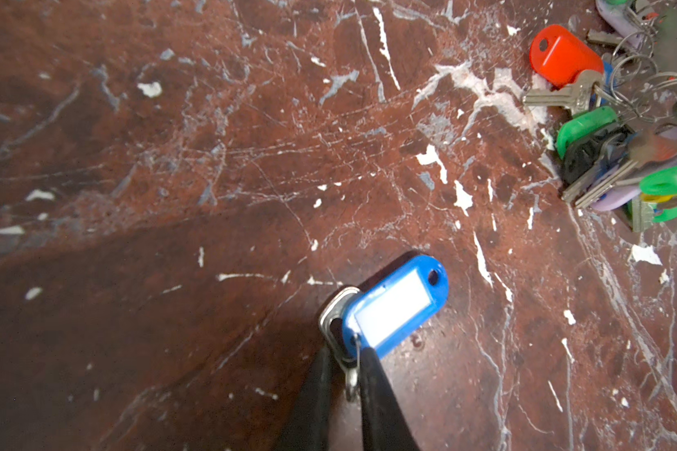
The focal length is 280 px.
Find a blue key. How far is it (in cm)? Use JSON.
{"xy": [408, 297], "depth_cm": 10.7}
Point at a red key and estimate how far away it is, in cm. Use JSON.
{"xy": [560, 57], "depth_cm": 14.6}
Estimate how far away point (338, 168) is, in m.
0.11
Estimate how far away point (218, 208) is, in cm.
9.4
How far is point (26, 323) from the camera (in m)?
0.08
